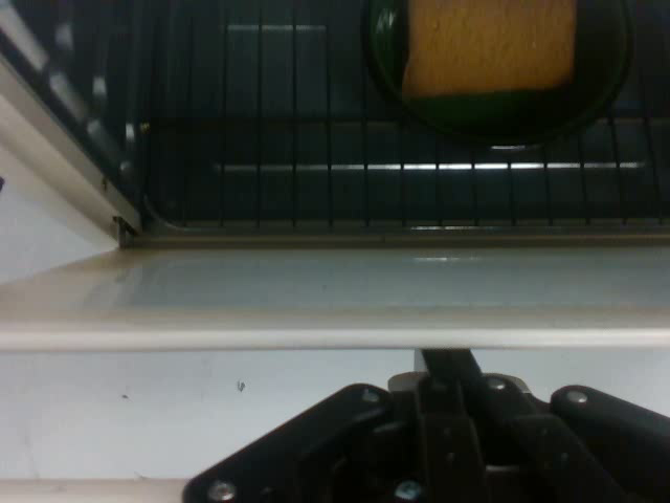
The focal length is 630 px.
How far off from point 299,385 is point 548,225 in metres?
0.197

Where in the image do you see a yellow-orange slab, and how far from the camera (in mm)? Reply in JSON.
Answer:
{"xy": [489, 47], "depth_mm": 375}

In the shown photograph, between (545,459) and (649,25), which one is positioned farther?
(649,25)

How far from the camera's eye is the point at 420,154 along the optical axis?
0.437m

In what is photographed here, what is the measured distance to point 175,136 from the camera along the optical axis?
1.394 ft

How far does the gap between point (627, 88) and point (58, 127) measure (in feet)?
1.224

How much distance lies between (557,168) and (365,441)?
357 millimetres

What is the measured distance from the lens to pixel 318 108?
1.448 ft

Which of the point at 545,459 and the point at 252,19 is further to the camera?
the point at 252,19

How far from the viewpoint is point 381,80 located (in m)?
0.374

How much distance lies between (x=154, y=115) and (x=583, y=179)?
0.966ft

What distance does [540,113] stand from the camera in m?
0.384

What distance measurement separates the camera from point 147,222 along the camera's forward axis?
0.400 m

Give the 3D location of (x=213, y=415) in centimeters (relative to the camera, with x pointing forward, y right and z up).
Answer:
(41.0, -7.9, -10.6)

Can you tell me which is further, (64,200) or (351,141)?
(351,141)

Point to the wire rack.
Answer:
(314, 168)

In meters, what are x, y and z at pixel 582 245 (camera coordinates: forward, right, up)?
(0.422, 0.163, 0.003)

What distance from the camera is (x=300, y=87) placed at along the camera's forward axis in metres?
0.444

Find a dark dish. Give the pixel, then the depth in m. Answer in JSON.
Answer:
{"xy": [503, 115], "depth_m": 0.387}

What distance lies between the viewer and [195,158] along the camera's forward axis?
0.425 metres
